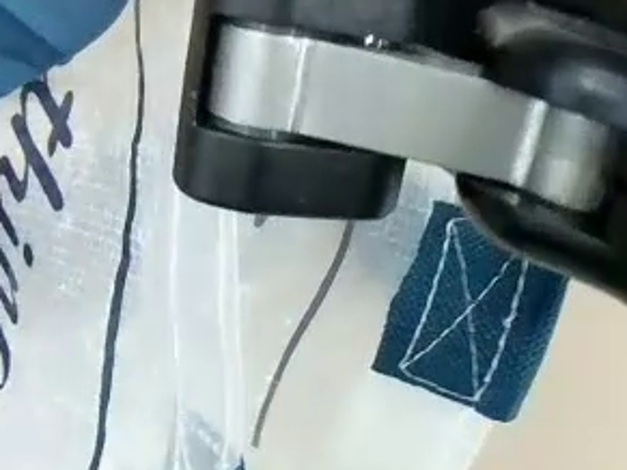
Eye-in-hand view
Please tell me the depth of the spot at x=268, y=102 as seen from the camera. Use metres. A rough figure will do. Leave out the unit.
0.07
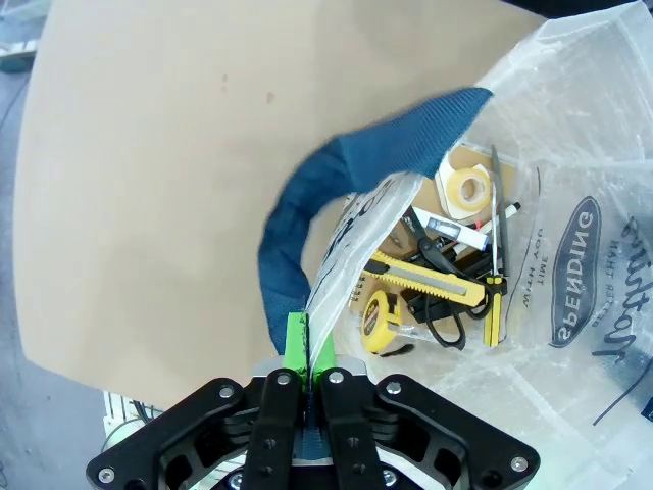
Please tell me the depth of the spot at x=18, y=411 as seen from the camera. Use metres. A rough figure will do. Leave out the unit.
1.41
